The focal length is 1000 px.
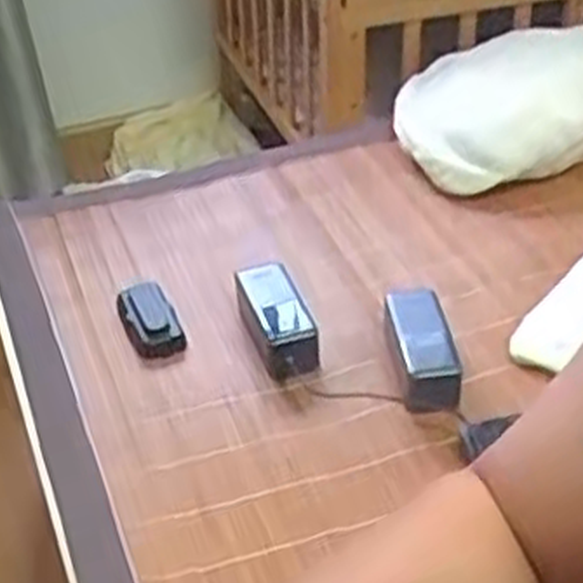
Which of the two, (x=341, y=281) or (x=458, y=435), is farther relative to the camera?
(x=341, y=281)

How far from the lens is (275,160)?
1.294 m

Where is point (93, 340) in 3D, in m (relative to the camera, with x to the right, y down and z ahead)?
(-0.208, 0.051, 1.056)

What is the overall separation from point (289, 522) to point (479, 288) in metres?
0.363

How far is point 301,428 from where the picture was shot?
3.069 feet

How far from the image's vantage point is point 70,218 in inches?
46.18

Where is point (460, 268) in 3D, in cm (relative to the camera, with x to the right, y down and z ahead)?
(18.8, -2.5, 111.6)

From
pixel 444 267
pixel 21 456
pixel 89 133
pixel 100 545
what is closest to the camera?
pixel 100 545

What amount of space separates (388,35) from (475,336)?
0.532 metres

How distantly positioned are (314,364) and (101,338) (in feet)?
0.763

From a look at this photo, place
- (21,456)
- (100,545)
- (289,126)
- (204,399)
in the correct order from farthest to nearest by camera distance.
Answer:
(289,126)
(21,456)
(204,399)
(100,545)

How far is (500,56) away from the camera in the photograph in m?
1.329

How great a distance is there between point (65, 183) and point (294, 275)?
105.5 cm

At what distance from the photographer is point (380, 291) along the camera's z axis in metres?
1.133

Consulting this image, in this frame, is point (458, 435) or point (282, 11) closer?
point (458, 435)

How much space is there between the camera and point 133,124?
2.044 meters

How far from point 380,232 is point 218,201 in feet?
0.678

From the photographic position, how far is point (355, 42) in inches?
52.92

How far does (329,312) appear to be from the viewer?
109.1 centimetres

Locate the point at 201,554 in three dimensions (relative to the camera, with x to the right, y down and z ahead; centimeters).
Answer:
(-7.5, 21.6, 81.7)

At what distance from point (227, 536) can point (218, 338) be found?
10.62 inches

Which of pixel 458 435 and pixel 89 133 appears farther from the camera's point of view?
pixel 89 133

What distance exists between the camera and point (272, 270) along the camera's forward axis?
1.062 meters
